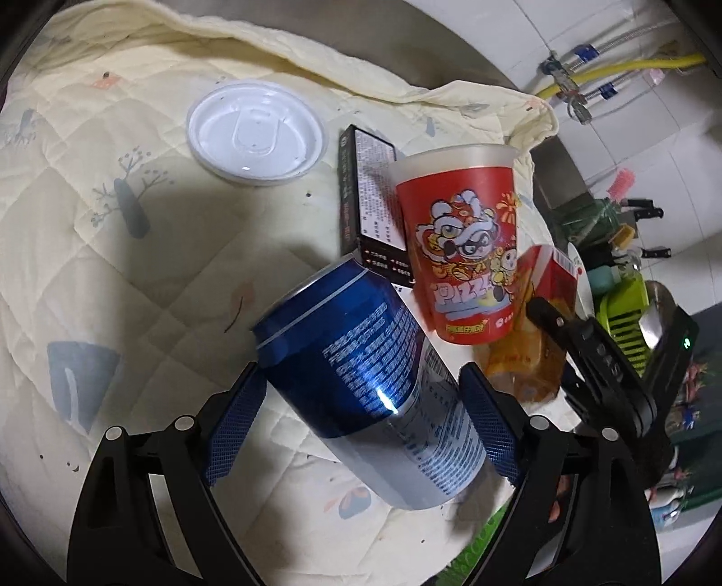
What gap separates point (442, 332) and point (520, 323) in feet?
0.234

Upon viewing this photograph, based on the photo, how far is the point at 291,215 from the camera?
0.156 m

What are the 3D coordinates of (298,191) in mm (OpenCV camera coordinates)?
(-40, -62, 163)

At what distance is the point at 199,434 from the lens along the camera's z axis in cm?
6.6

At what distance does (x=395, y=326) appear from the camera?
0.100 meters

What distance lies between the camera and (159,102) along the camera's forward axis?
0.119m

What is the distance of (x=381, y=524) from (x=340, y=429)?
10.2 cm

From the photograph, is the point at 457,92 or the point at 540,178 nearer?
the point at 457,92

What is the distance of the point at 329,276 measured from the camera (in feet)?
0.315

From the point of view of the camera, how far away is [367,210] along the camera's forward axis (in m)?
0.162

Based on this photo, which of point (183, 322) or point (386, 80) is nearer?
point (183, 322)

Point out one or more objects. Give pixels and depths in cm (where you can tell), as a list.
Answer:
- quilt [113, 293]
- red cup [465, 244]: 13.8 cm
- yellow wrapper [519, 361]: 17.7 cm
- black box [370, 203]: 16.5 cm
- blue can [361, 374]: 9.1 cm
- white lid [257, 133]: 15.2 cm

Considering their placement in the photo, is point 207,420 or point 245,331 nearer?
point 207,420

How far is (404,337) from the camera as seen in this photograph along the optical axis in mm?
102

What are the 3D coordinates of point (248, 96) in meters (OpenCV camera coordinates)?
(-0.082, -0.139, 0.150)

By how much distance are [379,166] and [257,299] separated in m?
0.123

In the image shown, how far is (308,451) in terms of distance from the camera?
12.3 centimetres

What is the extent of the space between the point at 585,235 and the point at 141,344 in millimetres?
858
